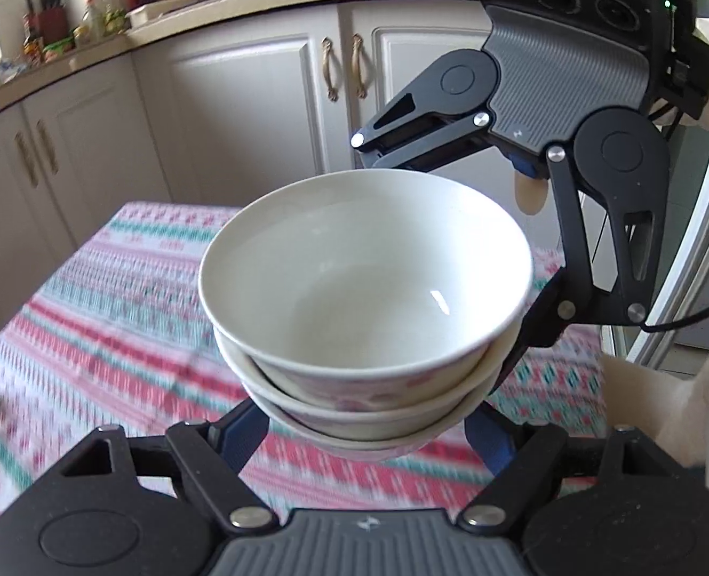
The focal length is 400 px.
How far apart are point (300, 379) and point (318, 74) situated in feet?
2.679

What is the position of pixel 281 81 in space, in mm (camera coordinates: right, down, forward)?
(-165, -460, 793)

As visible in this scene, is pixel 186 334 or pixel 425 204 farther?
pixel 186 334

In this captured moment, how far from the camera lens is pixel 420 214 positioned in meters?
0.158

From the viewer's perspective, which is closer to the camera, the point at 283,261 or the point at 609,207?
the point at 609,207

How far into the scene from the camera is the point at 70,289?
0.375 meters

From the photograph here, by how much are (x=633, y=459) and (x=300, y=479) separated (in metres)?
0.181

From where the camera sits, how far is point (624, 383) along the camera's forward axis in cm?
32.0

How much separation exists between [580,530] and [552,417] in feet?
0.644

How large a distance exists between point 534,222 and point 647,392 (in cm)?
59.8

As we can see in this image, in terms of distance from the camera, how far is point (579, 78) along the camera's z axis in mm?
130

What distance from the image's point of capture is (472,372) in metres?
0.103

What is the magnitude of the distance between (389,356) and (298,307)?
0.130 feet

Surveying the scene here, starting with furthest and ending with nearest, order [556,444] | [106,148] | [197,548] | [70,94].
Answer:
[106,148] → [70,94] → [556,444] → [197,548]

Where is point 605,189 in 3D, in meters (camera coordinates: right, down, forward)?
(0.093, -0.038, 0.123)

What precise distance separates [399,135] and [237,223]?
3.76 inches

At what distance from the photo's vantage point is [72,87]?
704mm

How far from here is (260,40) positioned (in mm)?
734

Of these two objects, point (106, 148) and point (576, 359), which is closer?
point (576, 359)

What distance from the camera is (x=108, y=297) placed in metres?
0.355

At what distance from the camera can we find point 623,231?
11.8 cm

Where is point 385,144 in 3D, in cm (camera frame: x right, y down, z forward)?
(1.6, -7.4, 19.4)

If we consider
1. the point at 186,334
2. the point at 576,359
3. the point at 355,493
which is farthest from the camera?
the point at 186,334
